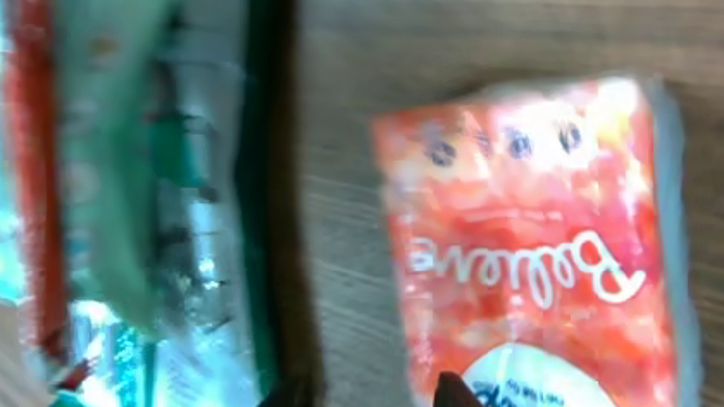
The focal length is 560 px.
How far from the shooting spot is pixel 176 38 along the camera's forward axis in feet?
0.51

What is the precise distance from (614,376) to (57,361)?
161 mm

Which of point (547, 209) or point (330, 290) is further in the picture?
point (330, 290)

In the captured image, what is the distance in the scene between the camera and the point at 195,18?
151 millimetres

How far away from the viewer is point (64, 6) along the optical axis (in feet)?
0.46

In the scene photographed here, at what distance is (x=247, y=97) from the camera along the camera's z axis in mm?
154

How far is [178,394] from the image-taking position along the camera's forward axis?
8.01 inches

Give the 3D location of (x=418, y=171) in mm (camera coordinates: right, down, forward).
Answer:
(11, -6, 109)

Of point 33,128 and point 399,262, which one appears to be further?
point 33,128

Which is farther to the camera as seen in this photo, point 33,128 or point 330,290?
point 330,290

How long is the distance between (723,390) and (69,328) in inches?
6.97

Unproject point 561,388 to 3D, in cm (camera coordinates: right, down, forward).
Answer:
(3.6, 3.3, 10.0)

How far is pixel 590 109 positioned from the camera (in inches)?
3.43

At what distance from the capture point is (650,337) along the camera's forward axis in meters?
0.09

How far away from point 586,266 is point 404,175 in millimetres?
38

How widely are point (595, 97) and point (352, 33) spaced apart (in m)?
0.07

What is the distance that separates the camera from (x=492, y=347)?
0.352ft

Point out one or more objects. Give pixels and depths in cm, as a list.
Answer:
- orange tissue pack [542, 257]: 9.7 cm
